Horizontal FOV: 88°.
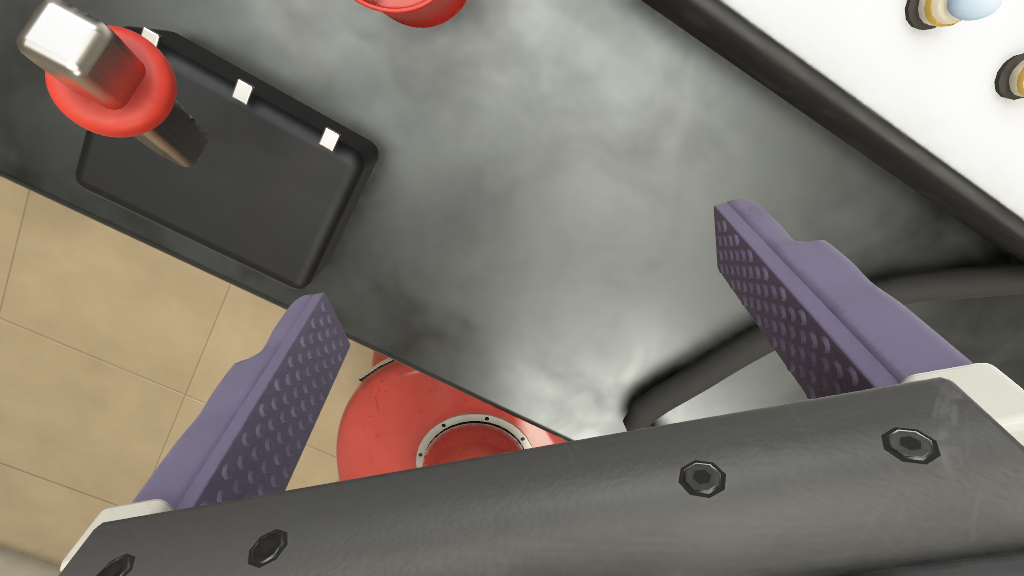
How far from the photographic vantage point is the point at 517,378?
1.261ft

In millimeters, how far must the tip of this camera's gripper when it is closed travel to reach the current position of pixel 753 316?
62

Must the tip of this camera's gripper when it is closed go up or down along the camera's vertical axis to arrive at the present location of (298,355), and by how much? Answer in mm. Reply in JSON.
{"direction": "down", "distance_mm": 19}

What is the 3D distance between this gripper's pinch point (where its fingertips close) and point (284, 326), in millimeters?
64

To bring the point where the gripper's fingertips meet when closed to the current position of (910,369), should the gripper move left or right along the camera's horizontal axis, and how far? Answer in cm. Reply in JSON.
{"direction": "right", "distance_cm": 5.6}

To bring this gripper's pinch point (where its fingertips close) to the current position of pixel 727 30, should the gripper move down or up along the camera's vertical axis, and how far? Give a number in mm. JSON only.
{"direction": "up", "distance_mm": 120}

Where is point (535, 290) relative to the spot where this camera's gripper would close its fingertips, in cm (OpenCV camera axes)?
(1.4, 0.4, 20.6)

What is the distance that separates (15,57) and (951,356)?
429mm

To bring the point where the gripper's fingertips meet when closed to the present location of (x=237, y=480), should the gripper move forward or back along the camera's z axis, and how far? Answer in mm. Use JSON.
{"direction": "back", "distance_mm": 50}

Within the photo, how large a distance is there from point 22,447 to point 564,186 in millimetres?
1574

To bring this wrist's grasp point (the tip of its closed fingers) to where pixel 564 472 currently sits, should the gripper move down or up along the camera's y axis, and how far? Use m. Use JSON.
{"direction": "down", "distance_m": 0.024}

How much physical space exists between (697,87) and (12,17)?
0.38m

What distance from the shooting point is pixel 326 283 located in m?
0.35

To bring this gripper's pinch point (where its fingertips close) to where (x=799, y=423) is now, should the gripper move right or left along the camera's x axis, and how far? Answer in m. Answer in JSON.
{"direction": "right", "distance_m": 0.030}

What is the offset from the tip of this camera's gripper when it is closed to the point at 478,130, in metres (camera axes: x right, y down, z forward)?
(-0.022, -0.092, 0.166)

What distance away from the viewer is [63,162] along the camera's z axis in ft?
1.05

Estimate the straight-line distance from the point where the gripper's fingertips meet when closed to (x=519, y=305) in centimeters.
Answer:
21.0

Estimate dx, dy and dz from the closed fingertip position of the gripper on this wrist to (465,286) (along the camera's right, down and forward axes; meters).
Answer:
(-0.033, 0.001, 0.203)

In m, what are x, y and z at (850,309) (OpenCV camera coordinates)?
(0.058, 0.004, 0.091)

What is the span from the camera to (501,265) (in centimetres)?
35.1
